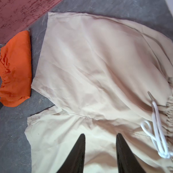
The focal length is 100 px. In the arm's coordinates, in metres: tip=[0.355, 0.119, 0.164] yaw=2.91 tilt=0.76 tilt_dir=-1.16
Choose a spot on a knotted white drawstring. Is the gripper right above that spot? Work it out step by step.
Knotted white drawstring: at (157, 124)
Spot straight below the gripper: (128, 116)
Error right in the picture ≈ 0.052 m
Error up in the picture ≈ -0.006 m
Picture right, in the arm's axes = (cos(yaw), sin(yaw)) = (cos(2.91), sin(2.91)) = (-0.973, 0.230)
Picture up, in the arm's axes = (-sin(yaw), cos(yaw)) = (-0.230, -0.973)
Move = error right · picture right + error up · picture up = 0.052 · (-0.973, 0.230) + (-0.006) · (-0.230, -0.973) = (-0.049, 0.018) m
Goal = tip + move = (0.355, 0.119) + (-0.049, 0.018) = (0.306, 0.137) m
Length of the move = √((-0.049)² + 0.018²) = 0.052 m
Lined up (within 0.02 m)? 0.052 ≥ 0.02, so no
